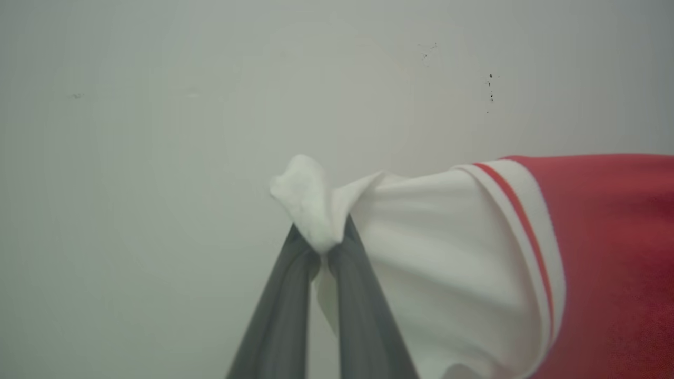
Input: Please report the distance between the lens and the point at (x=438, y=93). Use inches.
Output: 14.7 in
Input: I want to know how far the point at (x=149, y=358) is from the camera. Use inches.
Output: 14.4 in
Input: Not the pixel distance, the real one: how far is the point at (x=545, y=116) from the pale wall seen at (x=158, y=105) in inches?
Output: 23.5 in
